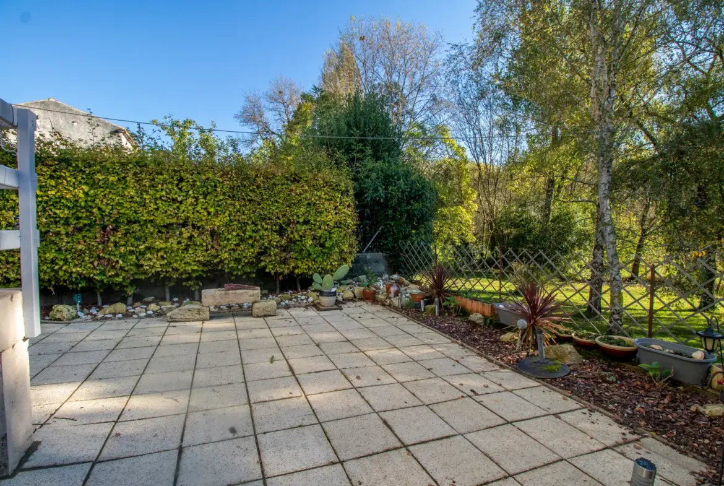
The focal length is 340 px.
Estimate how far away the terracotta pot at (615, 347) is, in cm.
290.2
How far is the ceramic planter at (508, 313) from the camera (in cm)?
378.3
